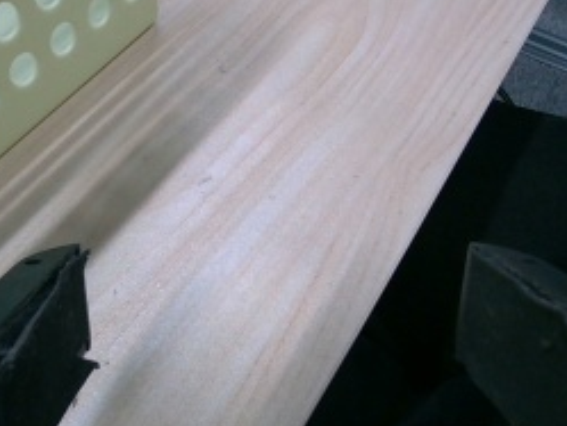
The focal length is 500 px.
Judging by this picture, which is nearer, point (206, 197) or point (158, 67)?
point (206, 197)

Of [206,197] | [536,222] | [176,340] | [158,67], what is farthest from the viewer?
[536,222]

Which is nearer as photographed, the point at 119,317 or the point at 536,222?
the point at 119,317

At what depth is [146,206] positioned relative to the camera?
0.14 metres

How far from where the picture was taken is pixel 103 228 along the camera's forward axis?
13.3 cm

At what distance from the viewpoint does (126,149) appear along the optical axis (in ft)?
0.48

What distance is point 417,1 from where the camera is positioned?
198 mm

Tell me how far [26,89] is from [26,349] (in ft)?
0.32

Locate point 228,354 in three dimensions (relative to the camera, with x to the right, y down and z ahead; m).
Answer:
(-0.014, 0.035, 0.120)

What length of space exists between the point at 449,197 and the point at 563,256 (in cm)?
6.3

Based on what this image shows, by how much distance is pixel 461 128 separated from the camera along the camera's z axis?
16.7cm

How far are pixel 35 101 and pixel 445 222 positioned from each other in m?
0.22

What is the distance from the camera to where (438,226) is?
27.8 cm

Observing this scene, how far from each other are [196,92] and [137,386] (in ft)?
0.31

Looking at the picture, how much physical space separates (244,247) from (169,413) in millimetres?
47

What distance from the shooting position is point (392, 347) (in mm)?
262

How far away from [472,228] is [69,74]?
0.22 m

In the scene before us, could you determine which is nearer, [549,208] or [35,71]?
[35,71]

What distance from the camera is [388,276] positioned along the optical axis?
0.14 metres

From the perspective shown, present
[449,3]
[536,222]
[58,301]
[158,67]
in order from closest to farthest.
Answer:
[58,301] → [158,67] → [449,3] → [536,222]

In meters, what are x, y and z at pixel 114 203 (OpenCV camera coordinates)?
(-0.048, -0.003, 0.137)

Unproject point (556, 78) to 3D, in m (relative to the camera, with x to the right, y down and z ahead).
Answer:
(0.672, -0.331, 1.307)

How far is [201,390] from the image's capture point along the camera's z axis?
0.376 feet
